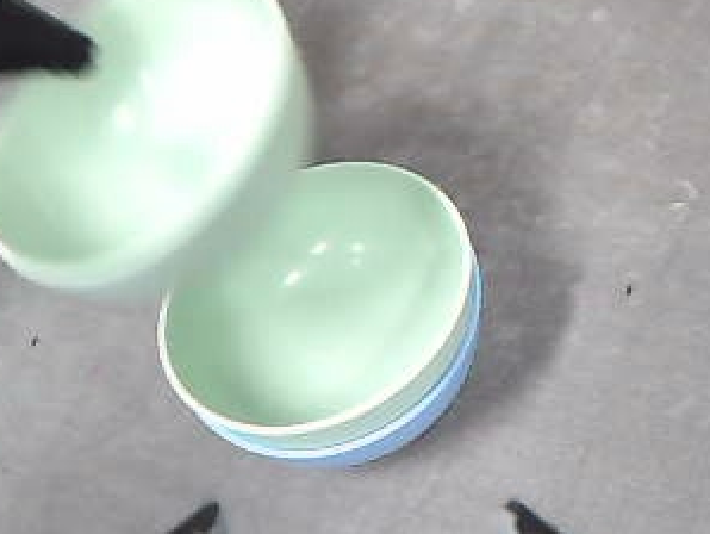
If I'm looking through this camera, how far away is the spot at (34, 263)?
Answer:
around 16.0 in
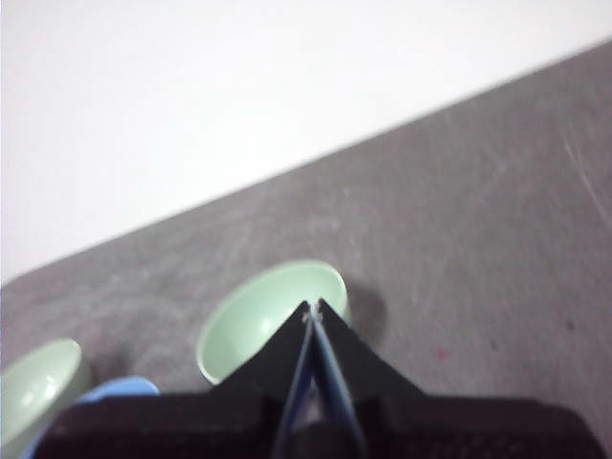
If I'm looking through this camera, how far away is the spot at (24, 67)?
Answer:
around 29.5 in
